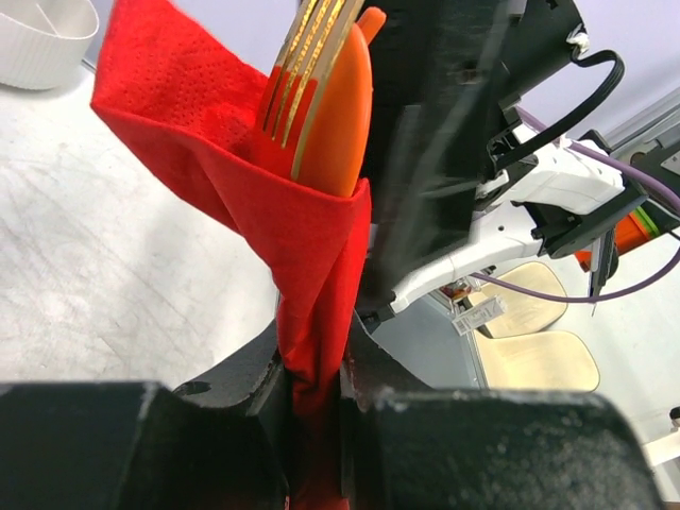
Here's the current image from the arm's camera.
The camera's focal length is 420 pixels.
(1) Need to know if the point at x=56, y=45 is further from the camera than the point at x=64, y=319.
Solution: Yes
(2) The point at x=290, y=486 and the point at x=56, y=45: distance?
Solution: 51.3 cm
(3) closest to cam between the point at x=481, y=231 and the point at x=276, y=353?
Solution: The point at x=276, y=353
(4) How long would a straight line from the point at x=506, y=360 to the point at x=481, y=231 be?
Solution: 180.2 cm
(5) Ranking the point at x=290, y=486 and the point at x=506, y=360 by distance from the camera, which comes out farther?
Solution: The point at x=506, y=360
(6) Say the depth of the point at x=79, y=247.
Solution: 41.8 cm
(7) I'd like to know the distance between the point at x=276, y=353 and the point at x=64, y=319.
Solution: 36.3 cm
